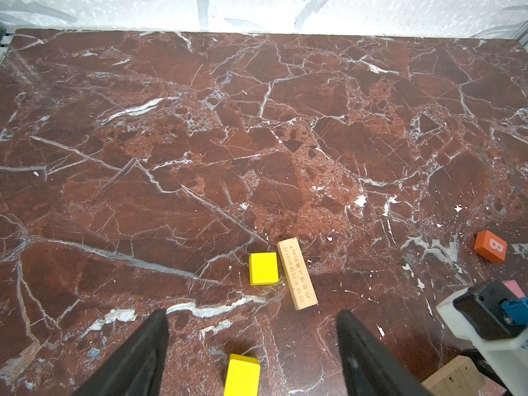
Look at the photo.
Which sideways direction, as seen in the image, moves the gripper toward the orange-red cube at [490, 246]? right
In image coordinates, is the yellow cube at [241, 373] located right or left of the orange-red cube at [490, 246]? left
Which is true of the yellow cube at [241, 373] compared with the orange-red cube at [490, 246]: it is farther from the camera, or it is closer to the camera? closer
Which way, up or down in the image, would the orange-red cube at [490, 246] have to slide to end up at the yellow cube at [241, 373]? down
